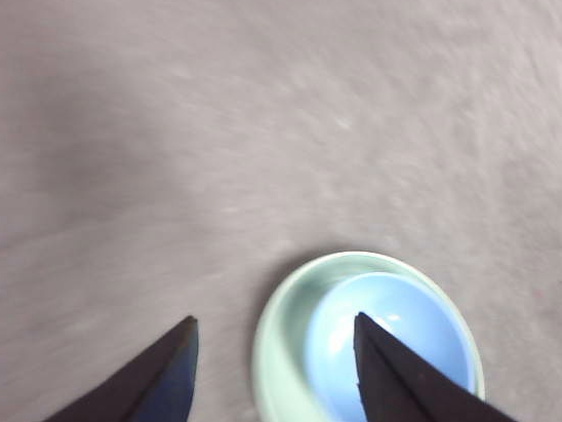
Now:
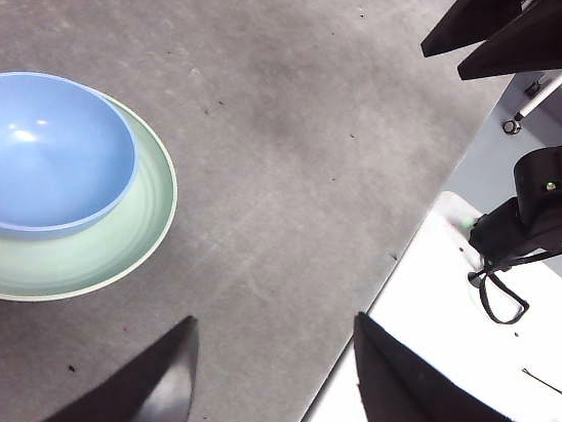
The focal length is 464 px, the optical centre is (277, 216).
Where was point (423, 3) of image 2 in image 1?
out of view
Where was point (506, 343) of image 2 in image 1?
out of view
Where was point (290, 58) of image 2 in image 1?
[524, 300]
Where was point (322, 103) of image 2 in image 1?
[550, 377]
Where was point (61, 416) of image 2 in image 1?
on the gripper
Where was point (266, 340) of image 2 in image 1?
out of view
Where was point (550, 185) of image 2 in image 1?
out of view
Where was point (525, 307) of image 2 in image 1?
out of view
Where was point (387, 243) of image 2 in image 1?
out of view
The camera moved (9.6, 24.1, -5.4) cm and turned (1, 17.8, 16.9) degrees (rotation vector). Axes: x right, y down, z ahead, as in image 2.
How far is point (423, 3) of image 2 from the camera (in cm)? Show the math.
In image 1: out of view, so can't triangulate
Depth by eye ≈ 82.4 cm
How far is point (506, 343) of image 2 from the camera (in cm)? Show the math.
In image 1: out of view, so can't triangulate
Depth by eye ≈ 48.6 cm
